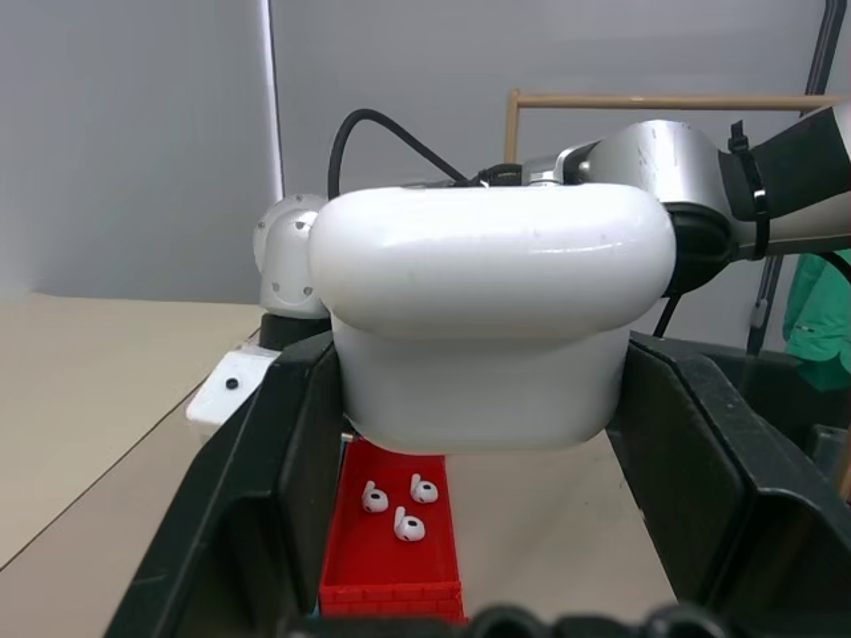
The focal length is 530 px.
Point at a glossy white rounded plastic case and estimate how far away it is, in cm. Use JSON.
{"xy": [483, 305], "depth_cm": 7.3}
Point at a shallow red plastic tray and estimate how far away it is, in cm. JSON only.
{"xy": [379, 574], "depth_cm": 27.6}
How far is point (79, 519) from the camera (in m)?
0.32
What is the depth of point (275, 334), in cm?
28.4
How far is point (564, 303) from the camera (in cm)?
7.2
